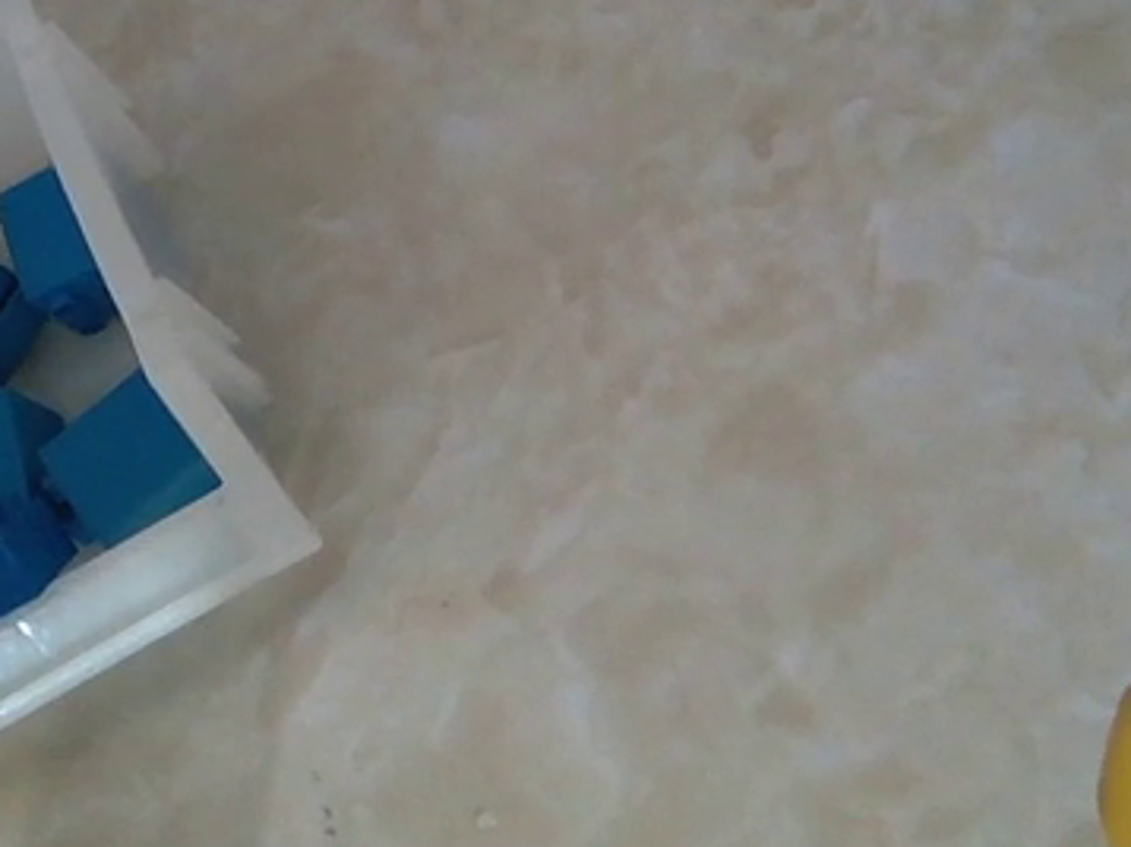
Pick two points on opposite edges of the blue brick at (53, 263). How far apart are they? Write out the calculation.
True size ≈ 4.9 cm
Edge pixels: (19, 183), (84, 334)
Apparent size = √((84 - 19)² + (334 - 183)²) = 164 px
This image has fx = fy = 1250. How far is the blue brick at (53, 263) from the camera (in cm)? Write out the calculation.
Distance from the camera = focal length · true size / apparent size = 1250 · 4.9 / 164 = 37.3 cm
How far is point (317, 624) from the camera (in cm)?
34.3
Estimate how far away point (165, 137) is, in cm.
41.1
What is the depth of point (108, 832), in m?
0.34
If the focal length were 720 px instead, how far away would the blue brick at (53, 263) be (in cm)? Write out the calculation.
Distance from the camera = focal length · true size / apparent size = 720 · 4.9 / 164 = 21.5 cm
